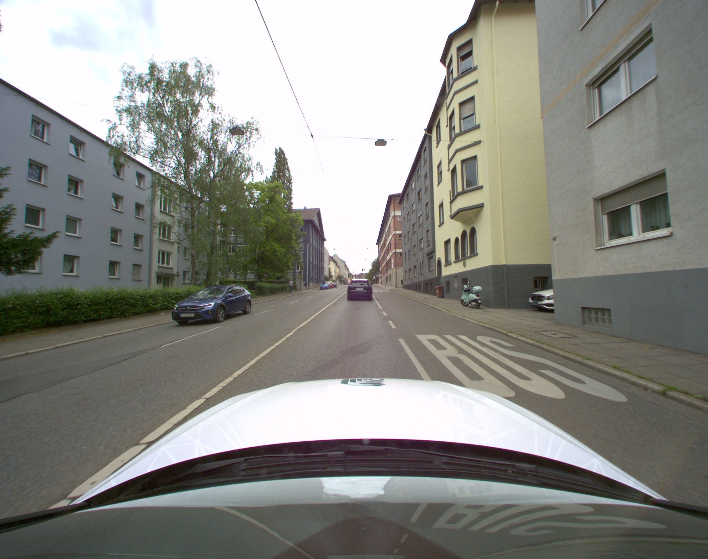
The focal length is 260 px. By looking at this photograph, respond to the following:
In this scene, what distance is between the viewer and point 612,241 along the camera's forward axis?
22.2ft

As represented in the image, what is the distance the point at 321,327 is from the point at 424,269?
67.0 feet

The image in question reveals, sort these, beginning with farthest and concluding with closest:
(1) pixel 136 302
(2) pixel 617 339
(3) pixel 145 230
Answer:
(3) pixel 145 230, (1) pixel 136 302, (2) pixel 617 339

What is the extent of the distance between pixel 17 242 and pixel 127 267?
1604 centimetres

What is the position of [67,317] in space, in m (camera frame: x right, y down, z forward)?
(-10.44, 1.40, 9.48)

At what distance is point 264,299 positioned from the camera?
23.7 meters

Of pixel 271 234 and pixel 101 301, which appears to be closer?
pixel 101 301

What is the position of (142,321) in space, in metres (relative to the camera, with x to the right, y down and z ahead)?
(-9.36, 1.84, 11.46)

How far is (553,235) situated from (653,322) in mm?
3678

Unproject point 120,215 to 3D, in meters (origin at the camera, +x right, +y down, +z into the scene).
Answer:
(-19.75, -5.14, 21.98)

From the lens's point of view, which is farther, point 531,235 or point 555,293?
point 531,235

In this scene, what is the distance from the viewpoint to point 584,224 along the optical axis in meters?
7.40

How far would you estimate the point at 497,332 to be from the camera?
8.03 m

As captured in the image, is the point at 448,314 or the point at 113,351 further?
the point at 448,314

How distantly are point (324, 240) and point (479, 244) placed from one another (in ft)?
198

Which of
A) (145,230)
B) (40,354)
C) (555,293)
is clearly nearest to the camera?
(40,354)

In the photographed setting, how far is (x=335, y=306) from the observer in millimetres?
15734

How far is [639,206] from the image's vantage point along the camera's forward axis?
6157 mm

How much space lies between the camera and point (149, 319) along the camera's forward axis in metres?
11.8

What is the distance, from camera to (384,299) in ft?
72.9

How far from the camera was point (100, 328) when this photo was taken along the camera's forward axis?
31.3 feet

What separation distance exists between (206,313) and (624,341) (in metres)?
12.7

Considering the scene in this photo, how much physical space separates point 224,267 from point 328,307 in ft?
33.3
